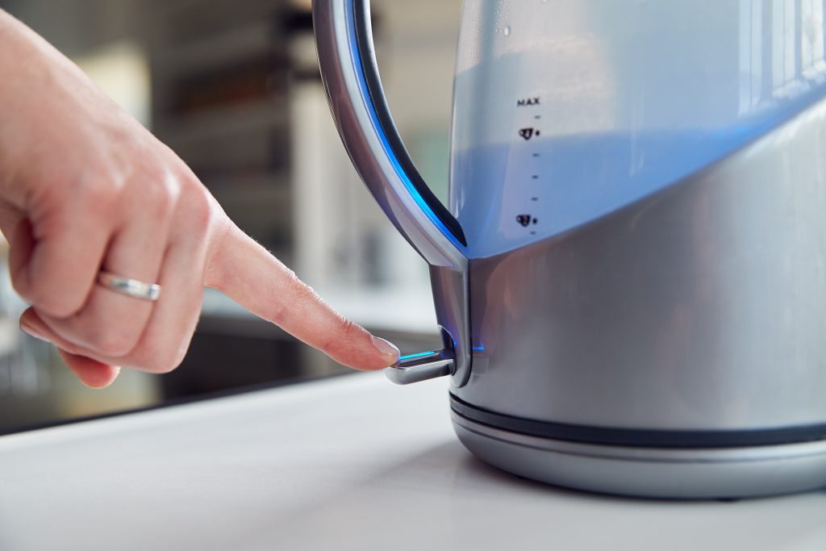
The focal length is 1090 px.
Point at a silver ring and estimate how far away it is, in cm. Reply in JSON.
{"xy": [130, 285], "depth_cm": 32.0}
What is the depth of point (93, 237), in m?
0.31
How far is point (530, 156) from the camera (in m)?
0.36
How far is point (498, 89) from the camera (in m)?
0.38
